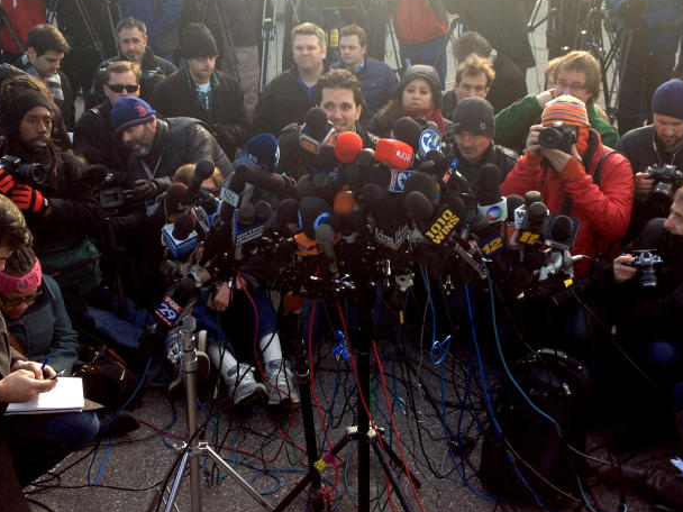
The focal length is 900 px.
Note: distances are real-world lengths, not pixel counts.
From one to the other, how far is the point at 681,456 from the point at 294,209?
2.00 meters

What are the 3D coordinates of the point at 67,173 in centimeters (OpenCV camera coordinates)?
(-138, -42, 454)

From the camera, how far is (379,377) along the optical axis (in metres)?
4.20

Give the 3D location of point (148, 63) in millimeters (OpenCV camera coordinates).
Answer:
(-1406, -1409, 6524)

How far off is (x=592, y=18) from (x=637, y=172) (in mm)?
3274

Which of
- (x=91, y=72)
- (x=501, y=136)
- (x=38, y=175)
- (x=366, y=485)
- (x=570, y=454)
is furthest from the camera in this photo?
(x=91, y=72)

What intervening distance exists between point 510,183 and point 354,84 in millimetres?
908

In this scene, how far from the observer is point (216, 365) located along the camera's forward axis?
4250mm

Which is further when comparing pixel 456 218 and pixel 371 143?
pixel 371 143

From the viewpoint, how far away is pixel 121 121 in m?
4.67

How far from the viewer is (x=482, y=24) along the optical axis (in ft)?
23.4

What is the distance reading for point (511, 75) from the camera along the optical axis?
245 inches

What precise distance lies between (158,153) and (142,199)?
0.55 meters

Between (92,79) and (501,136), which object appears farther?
(92,79)

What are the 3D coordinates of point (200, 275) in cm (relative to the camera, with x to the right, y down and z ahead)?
(-45, 6, 291)

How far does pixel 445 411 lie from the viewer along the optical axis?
4.03 m

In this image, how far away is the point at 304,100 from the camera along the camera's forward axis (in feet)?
18.5

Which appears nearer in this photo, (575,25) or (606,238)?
(606,238)

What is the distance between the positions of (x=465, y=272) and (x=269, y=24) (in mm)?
5872

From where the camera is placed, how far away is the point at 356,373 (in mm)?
2905

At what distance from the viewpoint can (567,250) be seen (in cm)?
298

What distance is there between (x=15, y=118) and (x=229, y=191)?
80.9 inches

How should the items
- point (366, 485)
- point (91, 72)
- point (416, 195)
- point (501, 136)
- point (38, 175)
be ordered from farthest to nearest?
point (91, 72)
point (501, 136)
point (38, 175)
point (366, 485)
point (416, 195)
